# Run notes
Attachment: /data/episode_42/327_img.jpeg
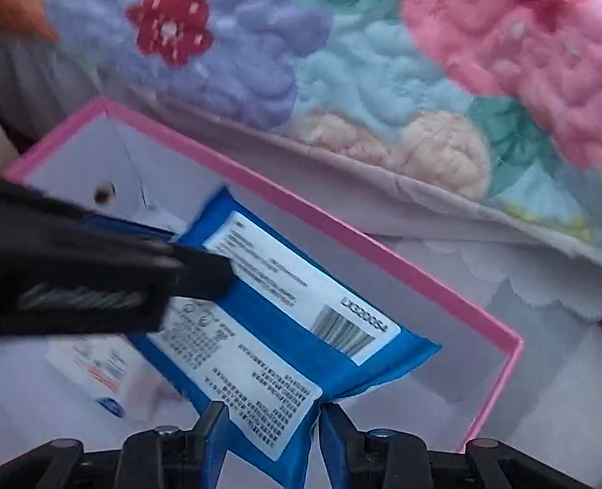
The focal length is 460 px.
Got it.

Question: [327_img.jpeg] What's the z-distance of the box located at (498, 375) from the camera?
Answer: 164 mm

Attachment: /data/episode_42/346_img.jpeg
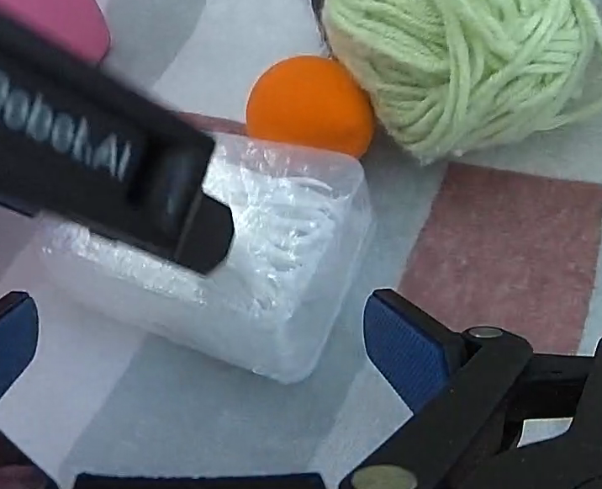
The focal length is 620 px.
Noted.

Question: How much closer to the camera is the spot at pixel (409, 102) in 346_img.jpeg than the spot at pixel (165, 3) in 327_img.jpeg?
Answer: 41 mm

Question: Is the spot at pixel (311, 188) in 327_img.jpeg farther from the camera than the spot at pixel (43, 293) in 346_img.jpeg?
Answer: yep

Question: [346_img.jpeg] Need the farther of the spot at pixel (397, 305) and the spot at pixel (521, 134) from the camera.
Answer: the spot at pixel (521, 134)

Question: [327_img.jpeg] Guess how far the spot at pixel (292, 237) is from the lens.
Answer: 237 mm

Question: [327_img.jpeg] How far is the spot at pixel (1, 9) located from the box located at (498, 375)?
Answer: 347 mm

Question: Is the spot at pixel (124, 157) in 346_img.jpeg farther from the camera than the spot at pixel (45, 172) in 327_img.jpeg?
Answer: nope

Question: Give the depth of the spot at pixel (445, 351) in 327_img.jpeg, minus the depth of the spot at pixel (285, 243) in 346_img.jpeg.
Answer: 50 mm

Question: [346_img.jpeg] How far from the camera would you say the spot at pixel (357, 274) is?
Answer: 178 mm

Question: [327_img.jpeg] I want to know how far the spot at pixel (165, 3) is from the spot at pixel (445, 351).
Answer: 213 mm

